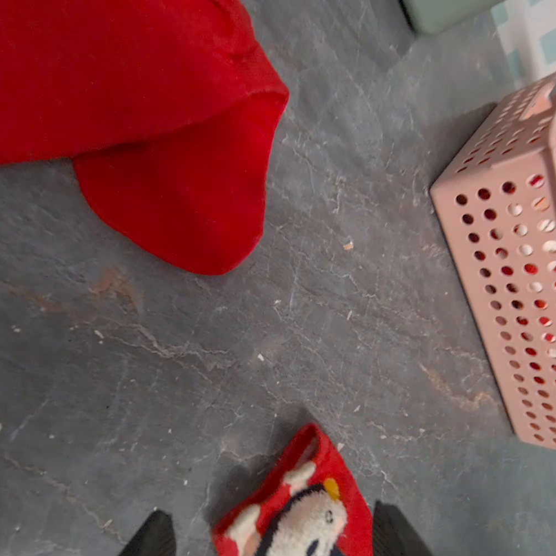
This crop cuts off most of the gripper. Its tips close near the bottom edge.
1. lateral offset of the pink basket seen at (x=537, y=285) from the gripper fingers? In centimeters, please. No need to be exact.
19 centimeters right, more or less.
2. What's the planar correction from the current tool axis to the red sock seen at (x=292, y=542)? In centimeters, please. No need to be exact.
You'd move 1 centimeter right and 7 centimeters down.
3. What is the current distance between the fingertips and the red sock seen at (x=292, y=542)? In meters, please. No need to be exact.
0.08 meters.
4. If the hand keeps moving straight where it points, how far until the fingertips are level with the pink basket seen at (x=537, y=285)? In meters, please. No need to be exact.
Roughly 0.19 meters ahead of the tips.
